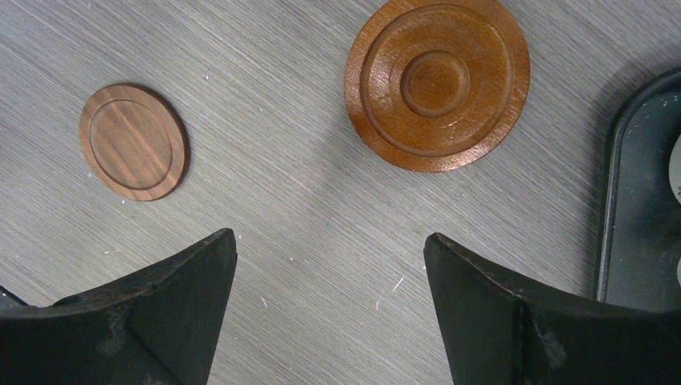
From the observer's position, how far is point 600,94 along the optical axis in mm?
205

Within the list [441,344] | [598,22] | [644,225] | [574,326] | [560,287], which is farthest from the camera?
[441,344]

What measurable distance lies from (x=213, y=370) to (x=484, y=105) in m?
0.33

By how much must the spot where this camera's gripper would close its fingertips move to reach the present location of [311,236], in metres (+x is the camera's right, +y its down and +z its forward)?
(-0.016, 0.012, 0.118)

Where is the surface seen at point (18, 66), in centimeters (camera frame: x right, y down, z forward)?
(-24.5, -10.1, 26.5)

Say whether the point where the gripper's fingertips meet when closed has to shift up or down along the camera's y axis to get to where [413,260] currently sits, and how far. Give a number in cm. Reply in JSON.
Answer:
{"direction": "down", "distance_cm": 2.9}

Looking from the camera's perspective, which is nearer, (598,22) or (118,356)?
(118,356)

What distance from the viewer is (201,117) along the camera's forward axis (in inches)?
9.95

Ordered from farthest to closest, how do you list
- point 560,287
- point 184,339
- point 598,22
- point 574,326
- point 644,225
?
point 560,287 → point 644,225 → point 598,22 → point 184,339 → point 574,326

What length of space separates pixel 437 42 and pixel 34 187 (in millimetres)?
345

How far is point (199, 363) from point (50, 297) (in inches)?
13.01

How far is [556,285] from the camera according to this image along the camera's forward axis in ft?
0.81

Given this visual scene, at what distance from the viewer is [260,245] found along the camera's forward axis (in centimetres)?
27.8

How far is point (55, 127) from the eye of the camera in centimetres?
27.6

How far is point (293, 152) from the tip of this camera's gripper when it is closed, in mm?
115

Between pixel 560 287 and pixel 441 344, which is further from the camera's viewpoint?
pixel 441 344

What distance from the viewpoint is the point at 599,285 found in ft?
0.71

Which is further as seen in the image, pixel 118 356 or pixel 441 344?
pixel 441 344

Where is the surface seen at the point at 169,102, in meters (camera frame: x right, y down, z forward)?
(-0.122, -0.069, 0.253)

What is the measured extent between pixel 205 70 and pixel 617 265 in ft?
1.03

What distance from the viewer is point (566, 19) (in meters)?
0.20

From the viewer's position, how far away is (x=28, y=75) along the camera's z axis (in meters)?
0.27

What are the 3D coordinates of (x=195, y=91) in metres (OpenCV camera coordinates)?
(-0.101, -0.076, 0.247)

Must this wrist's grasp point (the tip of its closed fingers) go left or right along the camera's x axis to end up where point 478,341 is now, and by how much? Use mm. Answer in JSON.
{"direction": "right", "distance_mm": 42}

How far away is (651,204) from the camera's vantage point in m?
0.22

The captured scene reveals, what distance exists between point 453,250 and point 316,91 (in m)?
0.16

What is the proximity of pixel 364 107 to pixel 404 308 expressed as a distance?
0.519 feet
